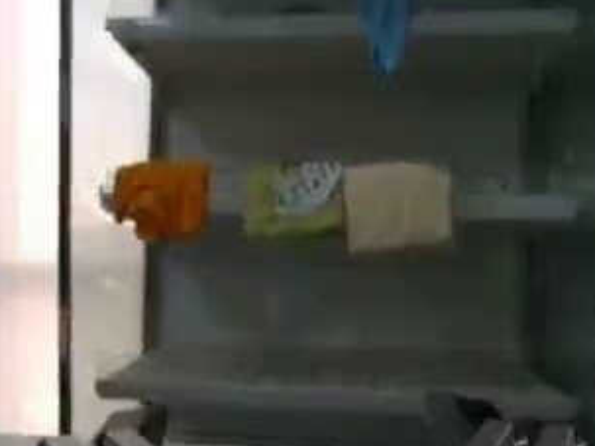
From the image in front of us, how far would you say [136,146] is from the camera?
1652 mm

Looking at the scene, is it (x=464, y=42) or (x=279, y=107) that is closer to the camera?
(x=464, y=42)

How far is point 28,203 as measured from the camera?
6.307ft

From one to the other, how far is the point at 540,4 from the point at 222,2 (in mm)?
753

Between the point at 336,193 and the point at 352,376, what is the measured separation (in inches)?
14.75

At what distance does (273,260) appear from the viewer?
159.2 centimetres

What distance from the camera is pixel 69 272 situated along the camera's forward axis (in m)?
1.159

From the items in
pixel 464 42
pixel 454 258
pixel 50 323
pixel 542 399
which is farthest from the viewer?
pixel 50 323

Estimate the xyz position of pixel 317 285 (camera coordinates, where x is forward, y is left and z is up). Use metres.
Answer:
(1.579, -0.046, -0.154)

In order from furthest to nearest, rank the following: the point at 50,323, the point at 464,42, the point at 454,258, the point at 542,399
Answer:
1. the point at 50,323
2. the point at 454,258
3. the point at 464,42
4. the point at 542,399

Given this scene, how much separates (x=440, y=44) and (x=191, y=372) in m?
0.820

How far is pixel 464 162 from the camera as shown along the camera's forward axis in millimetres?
1578

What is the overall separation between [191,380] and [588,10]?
3.285 ft

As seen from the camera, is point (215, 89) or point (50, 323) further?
point (50, 323)

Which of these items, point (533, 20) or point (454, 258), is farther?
point (454, 258)

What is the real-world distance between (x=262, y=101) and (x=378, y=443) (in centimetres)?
88.1

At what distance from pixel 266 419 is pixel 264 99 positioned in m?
0.784

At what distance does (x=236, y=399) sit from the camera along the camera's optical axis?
1.194m

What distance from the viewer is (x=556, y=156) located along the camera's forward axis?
4.407 ft

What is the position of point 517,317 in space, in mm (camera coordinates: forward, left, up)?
(1524, -516, -223)

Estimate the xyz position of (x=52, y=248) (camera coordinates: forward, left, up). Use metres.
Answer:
(1.908, 0.727, -0.077)

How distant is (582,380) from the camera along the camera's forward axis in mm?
1164

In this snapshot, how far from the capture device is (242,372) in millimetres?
1322
